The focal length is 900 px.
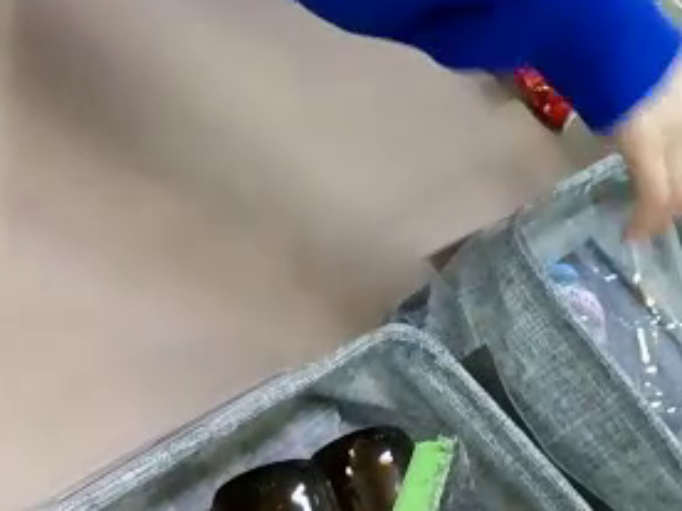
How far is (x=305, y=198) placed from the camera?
2.022 ft

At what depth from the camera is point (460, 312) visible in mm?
497

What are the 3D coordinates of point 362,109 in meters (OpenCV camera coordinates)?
(0.016, -0.121, 0.739)

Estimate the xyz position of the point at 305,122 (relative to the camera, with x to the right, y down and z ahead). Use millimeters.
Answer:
(-29, -101, 678)

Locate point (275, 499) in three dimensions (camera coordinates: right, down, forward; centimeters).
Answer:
(-3.1, 10.6, 38.3)

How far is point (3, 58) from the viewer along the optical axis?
20.96 inches

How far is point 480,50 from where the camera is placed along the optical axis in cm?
45.8

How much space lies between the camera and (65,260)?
465mm

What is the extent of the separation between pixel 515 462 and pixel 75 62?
1.231 ft

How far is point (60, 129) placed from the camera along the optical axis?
524mm

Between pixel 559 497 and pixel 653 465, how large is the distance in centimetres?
7.3

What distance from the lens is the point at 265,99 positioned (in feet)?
2.187

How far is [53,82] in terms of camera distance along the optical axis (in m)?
0.545

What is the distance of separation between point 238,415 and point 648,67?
11.02 inches

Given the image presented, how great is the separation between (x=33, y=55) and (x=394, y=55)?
0.383m

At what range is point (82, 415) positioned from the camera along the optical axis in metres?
0.414

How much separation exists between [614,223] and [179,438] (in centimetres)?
45.2
